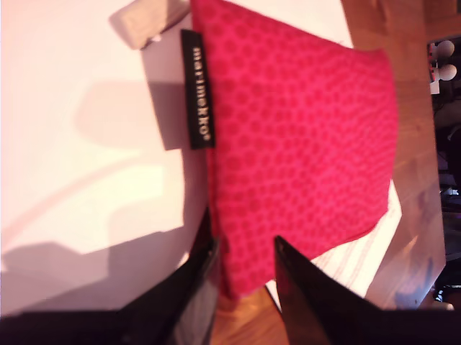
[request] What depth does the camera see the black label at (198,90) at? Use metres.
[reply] 0.139 m
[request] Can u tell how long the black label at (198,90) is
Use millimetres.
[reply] 49 mm
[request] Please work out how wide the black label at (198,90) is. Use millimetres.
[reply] 11 mm
